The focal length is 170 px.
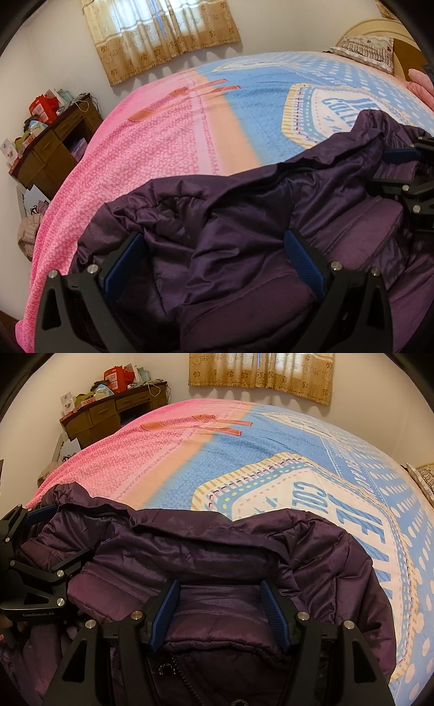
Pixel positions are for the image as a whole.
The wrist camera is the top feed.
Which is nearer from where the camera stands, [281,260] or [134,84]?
[281,260]

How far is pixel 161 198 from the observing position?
5.57 inches

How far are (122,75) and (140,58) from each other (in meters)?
0.244

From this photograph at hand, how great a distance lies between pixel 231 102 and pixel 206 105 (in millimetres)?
49

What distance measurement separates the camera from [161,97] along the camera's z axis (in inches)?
16.84

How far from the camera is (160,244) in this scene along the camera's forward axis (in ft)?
0.398

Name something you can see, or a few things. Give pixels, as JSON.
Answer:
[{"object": "bedspread", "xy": [168, 141]}, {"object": "patterned pillow", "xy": [366, 52]}, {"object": "beige patterned curtain", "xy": [160, 38]}]

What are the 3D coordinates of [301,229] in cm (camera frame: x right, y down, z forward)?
(7.4, 3.7, 12.0)

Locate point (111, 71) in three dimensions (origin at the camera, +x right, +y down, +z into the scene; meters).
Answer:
(-1.011, -1.129, 1.156)

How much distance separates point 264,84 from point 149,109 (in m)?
0.289

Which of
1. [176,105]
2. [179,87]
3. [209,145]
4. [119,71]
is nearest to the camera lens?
[209,145]

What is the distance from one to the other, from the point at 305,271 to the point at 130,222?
13.7cm

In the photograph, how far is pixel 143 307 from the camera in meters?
0.097

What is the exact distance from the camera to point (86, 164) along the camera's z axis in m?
0.249

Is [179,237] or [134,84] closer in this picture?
[179,237]

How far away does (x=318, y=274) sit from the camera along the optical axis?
2.37 inches

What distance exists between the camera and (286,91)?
28.3 cm

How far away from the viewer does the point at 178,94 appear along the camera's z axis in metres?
0.401
